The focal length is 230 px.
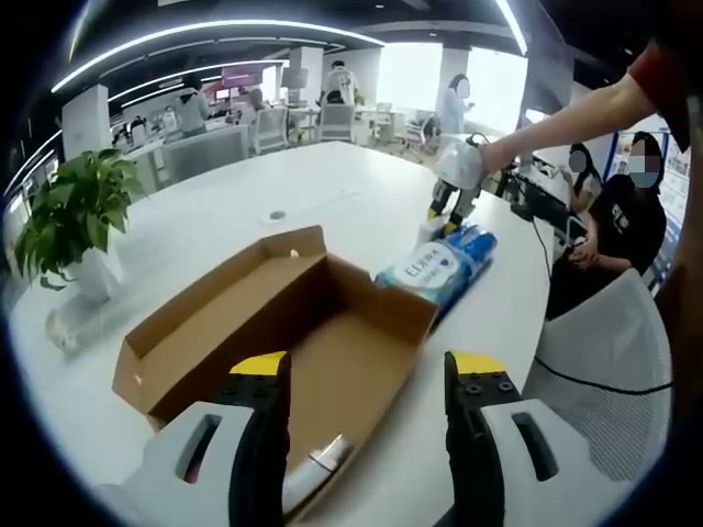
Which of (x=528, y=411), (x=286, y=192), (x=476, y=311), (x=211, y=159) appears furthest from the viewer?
(x=211, y=159)

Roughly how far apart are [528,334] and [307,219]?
51.5cm

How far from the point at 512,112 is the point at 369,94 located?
303.0 cm

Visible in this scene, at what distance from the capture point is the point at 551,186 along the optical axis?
0.763 m

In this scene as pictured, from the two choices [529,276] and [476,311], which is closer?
[476,311]

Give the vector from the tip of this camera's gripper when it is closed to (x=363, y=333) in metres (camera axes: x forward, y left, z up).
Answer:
(0.178, -0.005, -0.055)

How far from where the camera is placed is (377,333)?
0.994ft

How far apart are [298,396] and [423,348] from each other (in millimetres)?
174

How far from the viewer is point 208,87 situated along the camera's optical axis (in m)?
3.566

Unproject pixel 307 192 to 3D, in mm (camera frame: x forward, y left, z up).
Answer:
(637, 154, 179)

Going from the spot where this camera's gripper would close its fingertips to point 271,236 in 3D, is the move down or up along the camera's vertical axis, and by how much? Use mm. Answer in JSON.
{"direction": "up", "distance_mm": 81}

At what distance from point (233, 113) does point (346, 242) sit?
3.327m

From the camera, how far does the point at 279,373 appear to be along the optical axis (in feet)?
0.277

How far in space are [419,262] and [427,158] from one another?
3.661 metres

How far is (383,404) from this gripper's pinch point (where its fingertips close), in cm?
15.9

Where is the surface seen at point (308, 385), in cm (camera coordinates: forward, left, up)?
(23.7, 6.2, -15.3)

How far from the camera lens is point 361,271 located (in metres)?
0.275

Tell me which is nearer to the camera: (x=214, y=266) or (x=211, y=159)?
(x=214, y=266)

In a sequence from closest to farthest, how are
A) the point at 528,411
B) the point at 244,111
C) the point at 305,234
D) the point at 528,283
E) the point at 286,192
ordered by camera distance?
1. the point at 528,411
2. the point at 305,234
3. the point at 528,283
4. the point at 286,192
5. the point at 244,111

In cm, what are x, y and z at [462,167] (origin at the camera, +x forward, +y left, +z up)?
(31.7, -15.7, 13.5)

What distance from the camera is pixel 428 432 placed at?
7.85 inches

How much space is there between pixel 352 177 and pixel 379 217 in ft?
0.904

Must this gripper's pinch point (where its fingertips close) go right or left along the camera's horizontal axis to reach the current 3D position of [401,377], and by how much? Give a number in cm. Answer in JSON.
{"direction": "right", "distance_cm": 5.2}

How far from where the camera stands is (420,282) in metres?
0.302

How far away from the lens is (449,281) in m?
0.311

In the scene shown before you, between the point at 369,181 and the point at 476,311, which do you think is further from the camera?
the point at 369,181

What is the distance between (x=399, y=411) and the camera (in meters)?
0.222
